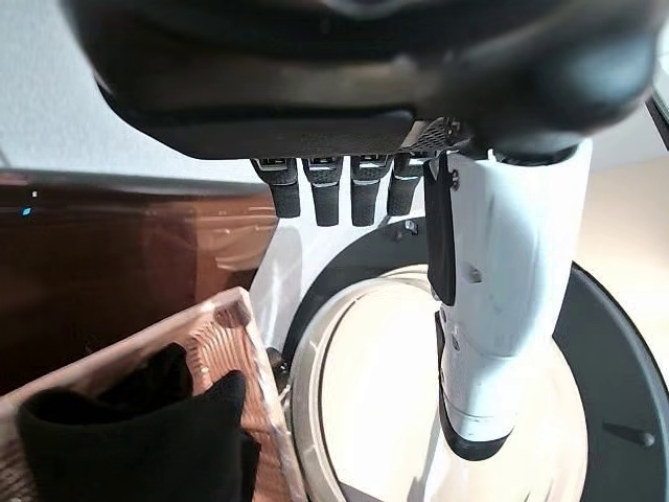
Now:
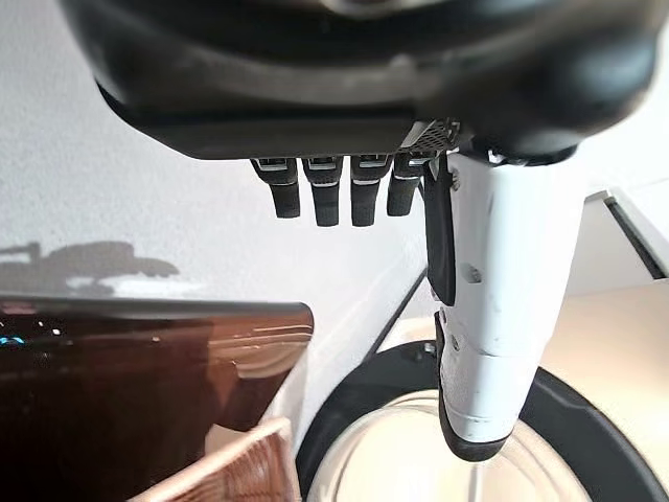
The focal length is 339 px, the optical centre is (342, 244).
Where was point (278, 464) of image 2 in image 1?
[241, 336]
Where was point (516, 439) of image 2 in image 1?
hidden
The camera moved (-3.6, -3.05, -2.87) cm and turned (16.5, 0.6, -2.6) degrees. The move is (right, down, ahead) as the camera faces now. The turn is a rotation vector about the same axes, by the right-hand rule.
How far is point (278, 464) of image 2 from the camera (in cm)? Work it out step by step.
Same point in image 1: (241, 336)
Lens distortion: small
With the camera's turn undone = (241, 336) rotated by (-16.5, -0.6, 2.6) degrees = (216, 448)
Disparity in x = 216 − 278 = -62 px
Pixels from centre = 216 − 342 = -126 px
Depth = (focal length × move right − pixels from centre × move ahead) ÷ disparity = (339 × (-3.6) − (-126) × (-2.87)) ÷ (-62) = (-1220.4 − 361.62) ÷ (-62) = -1582.02 ÷ (-62) = 25.5 cm
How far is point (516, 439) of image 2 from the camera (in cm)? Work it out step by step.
Same point in image 1: hidden, so can't triangulate
Depth ≈ 32.4 cm
